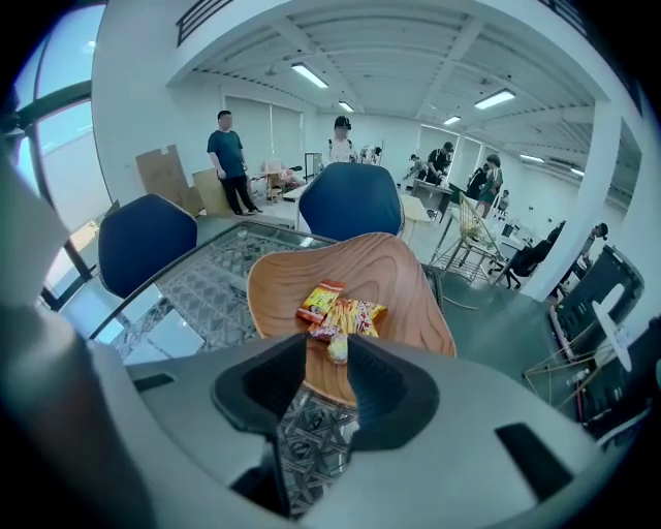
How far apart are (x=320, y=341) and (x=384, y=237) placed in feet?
0.618

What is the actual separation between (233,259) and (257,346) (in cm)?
34.9

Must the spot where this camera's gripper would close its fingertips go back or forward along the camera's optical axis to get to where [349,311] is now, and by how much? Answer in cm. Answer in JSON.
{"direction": "forward", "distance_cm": 8.3}

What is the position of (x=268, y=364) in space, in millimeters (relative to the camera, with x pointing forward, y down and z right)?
(68, 52, -31)

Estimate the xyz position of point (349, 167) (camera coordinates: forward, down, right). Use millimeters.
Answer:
(594, -391, 87)

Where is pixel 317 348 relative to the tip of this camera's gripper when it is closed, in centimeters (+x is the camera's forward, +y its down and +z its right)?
(6.8, 5.3, -0.7)

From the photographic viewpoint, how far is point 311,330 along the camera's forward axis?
181 millimetres

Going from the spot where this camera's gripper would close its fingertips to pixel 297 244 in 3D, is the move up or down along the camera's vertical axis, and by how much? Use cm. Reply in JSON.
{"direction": "up", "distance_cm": 9.9}

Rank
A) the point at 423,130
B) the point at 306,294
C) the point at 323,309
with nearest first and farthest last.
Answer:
the point at 323,309, the point at 306,294, the point at 423,130

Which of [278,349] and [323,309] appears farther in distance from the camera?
[323,309]

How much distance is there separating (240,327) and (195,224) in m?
0.621

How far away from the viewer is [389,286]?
0.795 feet

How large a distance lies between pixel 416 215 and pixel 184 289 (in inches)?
59.06

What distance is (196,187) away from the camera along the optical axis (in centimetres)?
217.9

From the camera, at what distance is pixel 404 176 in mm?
4843

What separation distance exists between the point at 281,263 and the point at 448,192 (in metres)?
3.800

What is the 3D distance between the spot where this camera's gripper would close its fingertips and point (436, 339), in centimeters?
13.2

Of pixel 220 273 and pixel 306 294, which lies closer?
pixel 306 294

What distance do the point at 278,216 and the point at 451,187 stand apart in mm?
5317

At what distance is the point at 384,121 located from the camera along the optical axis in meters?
4.072

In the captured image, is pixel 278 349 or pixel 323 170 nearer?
pixel 278 349

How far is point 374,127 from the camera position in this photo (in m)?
4.285

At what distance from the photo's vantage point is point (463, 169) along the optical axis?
3823 mm

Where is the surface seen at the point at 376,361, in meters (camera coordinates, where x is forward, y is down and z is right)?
(0.076, 0.055, 0.026)

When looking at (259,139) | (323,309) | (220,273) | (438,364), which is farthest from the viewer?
(259,139)

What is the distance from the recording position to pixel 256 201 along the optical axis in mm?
3410

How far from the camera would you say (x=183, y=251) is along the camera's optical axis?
55.4 cm
